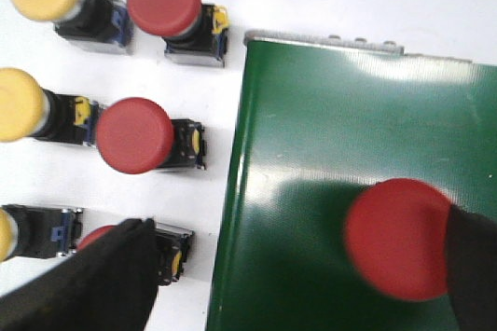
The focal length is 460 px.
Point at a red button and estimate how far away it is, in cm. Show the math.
Position in the image: (135, 129)
Opposite edges: (96, 136), (173, 136)
Apparent size = 173 − 96 = 77 px
Real size ≈ 3.8 cm
Distance from the camera = focal length × real size / apparent size = 460 × 3.8 / 77 = 22.7 cm
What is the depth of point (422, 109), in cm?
22.3
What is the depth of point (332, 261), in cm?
21.7
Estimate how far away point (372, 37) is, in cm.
30.0
